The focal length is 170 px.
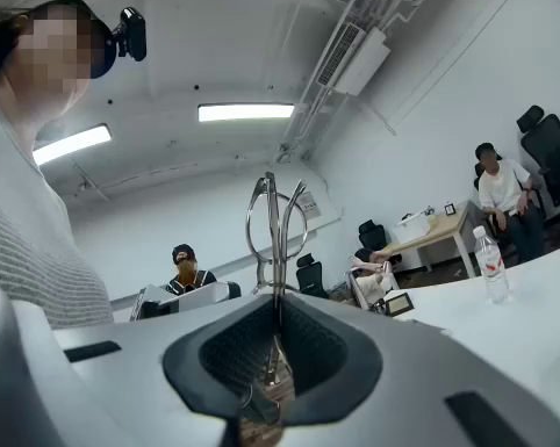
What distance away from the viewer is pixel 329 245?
338.0cm

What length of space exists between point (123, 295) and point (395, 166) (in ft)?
14.667

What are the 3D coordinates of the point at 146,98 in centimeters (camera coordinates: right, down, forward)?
(-161.5, -149.3, 148.4)

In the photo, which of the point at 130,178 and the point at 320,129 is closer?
the point at 130,178

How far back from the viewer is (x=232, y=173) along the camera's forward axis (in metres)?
3.138

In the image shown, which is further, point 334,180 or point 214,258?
point 334,180

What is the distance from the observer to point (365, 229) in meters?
3.015

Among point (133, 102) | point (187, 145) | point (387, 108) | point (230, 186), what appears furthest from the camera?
point (230, 186)

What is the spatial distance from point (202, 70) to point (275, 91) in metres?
1.109

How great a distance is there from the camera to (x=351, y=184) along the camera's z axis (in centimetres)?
309.0

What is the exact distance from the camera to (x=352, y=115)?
2.526m

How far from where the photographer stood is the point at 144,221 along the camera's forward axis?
238.7 centimetres

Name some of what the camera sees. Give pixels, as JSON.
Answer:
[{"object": "thin-framed glasses", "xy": [275, 221]}]

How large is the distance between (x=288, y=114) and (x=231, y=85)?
868 millimetres

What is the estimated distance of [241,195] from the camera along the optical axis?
3.056 metres

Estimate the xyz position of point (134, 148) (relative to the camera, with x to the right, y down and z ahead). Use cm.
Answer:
(-215.2, -108.1, 197.0)

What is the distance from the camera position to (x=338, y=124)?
111.86 inches

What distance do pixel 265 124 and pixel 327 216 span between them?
7.010ft
